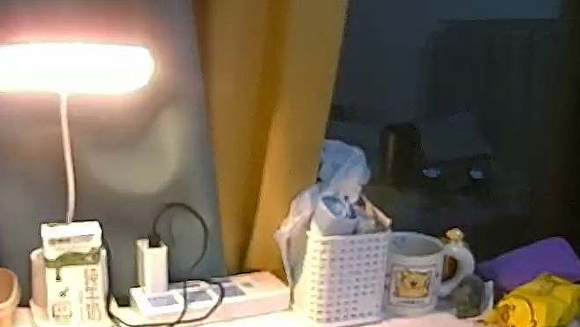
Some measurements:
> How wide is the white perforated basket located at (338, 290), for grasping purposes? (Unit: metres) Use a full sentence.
The real width of the white perforated basket located at (338, 290) is roughly 0.105m.
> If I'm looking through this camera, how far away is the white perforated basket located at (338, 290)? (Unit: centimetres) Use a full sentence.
The estimated depth of the white perforated basket located at (338, 290) from the camera is 60.0cm.
